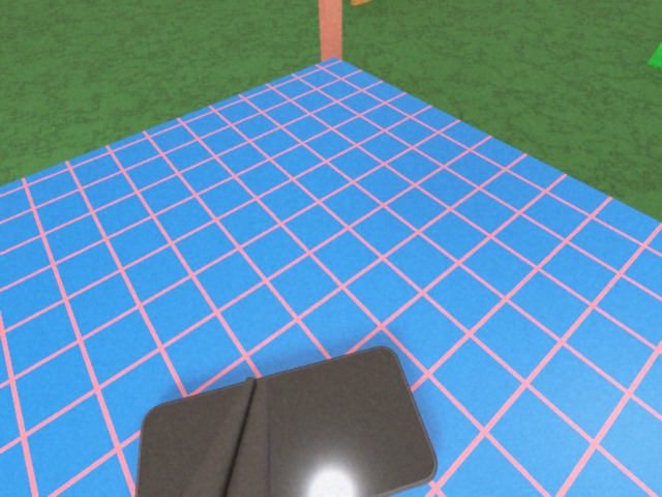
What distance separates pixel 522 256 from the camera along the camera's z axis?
0.245 m

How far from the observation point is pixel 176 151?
335mm

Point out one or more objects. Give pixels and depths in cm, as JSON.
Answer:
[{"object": "phone", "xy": [314, 432], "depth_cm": 17.1}]

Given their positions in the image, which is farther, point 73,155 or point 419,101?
point 73,155

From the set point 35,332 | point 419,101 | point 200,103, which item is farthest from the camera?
point 200,103

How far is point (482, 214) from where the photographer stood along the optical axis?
0.271 metres

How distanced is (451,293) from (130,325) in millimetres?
214

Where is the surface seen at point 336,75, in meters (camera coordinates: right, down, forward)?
(0.007, -0.219, 0.425)

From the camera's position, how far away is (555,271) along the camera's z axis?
9.28 inches

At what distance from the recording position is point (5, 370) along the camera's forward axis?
204 mm

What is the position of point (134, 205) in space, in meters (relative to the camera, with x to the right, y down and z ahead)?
(-0.169, -0.037, 0.289)

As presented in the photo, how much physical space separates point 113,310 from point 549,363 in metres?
0.278

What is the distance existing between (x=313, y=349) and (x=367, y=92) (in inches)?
12.37

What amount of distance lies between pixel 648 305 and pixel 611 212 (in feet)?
0.279

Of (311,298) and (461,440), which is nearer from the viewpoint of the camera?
(461,440)

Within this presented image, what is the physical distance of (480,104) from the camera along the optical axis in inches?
64.53

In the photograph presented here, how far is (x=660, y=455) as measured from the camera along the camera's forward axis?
16.8cm

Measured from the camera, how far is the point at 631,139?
1.433 meters
